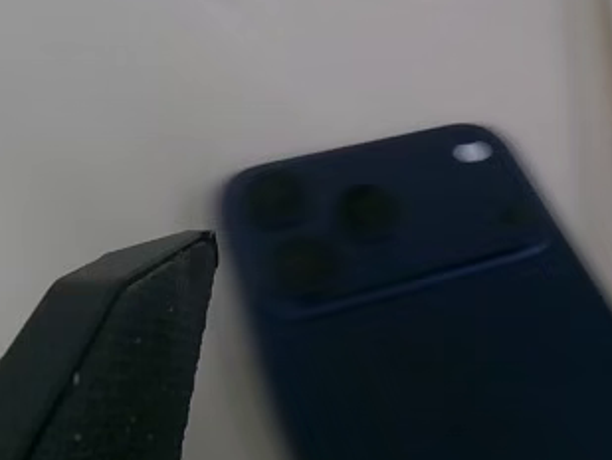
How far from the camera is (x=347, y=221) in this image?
171mm

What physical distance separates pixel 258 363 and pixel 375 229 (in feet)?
0.126

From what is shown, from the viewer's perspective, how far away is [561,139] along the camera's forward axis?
202mm

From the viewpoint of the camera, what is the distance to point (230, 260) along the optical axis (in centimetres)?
16.7

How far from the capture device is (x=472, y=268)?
16.5 cm

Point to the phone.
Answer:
[452,403]

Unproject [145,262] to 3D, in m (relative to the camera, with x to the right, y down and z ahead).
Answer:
(-0.017, 0.003, 0.087)

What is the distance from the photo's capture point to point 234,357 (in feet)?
0.535

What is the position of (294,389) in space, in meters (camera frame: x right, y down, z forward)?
(-0.002, 0.029, 0.146)

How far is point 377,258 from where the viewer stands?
16.5 centimetres

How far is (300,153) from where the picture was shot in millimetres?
198

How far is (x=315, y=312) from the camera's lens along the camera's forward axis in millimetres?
157
